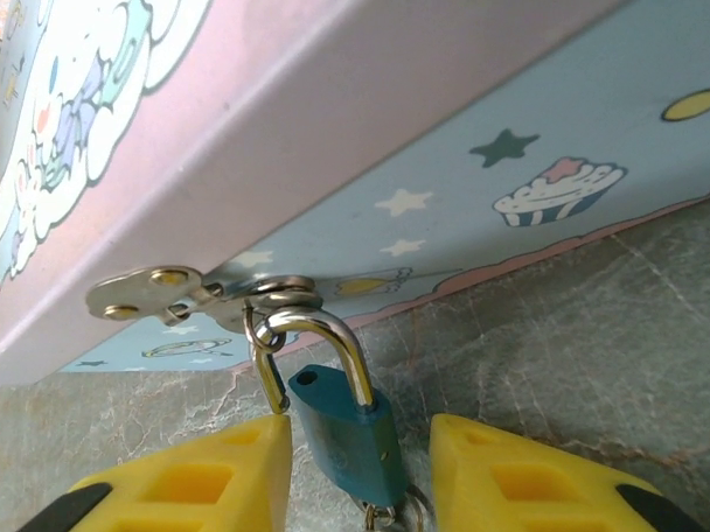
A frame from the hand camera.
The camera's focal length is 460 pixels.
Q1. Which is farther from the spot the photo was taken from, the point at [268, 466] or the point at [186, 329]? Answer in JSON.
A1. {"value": "point at [186, 329]"}

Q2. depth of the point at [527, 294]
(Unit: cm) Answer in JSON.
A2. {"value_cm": 9.3}

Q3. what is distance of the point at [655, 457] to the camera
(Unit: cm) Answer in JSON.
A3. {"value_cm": 7.4}

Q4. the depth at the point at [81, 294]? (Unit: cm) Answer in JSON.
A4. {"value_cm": 6.5}

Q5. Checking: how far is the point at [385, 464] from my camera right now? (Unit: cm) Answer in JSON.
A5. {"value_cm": 8.9}

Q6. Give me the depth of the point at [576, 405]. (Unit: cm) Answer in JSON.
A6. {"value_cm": 8.3}

